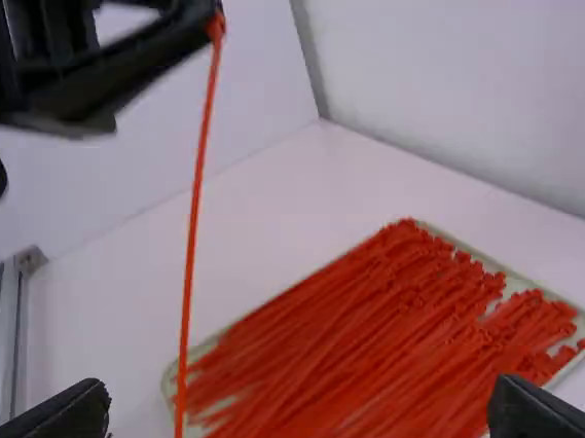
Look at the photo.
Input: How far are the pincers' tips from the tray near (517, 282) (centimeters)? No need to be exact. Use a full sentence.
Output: The tray lies roughly 40 cm from the fingertips.
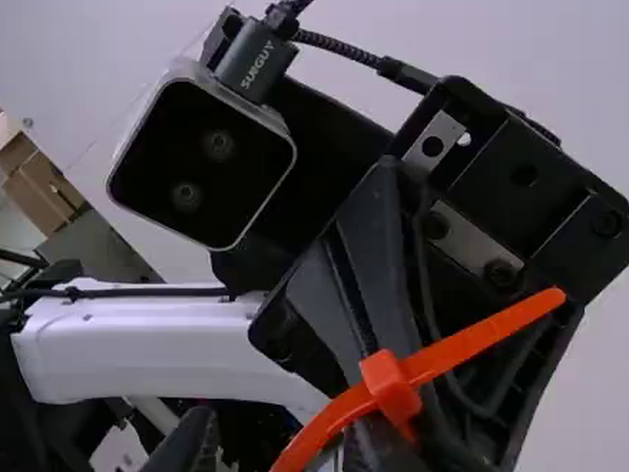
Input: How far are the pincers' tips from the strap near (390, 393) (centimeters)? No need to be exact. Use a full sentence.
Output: The strap near (390, 393) lies roughly 2 cm from the fingertips.
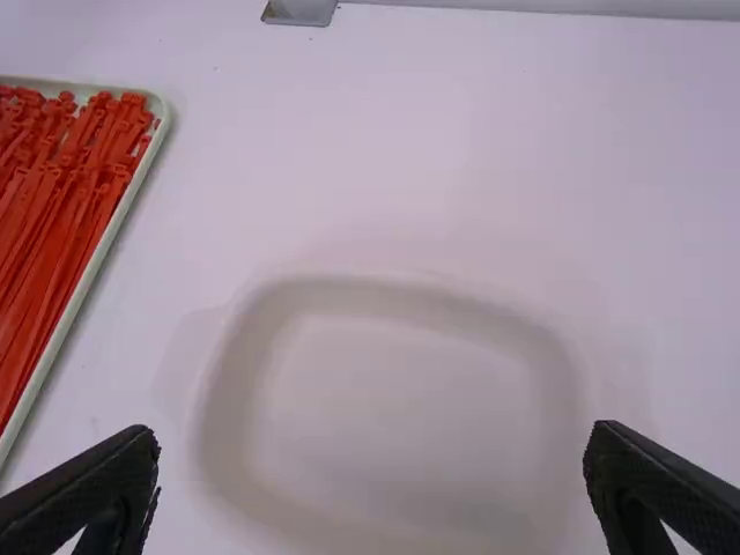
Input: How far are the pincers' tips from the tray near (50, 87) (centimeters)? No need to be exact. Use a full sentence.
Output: The tray lies roughly 45 cm from the fingertips.
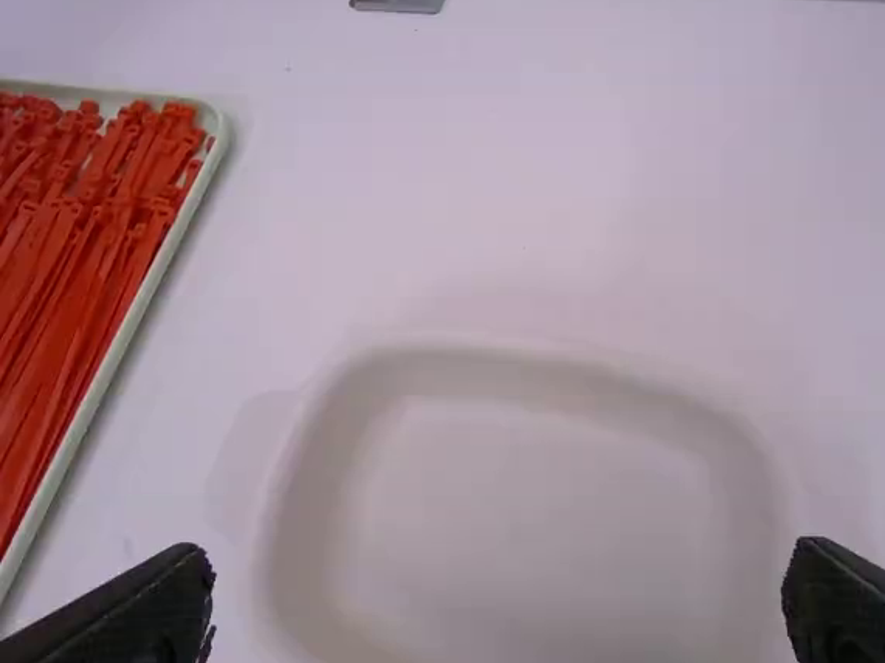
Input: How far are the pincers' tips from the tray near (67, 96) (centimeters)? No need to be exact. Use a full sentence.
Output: The tray lies roughly 45 cm from the fingertips.
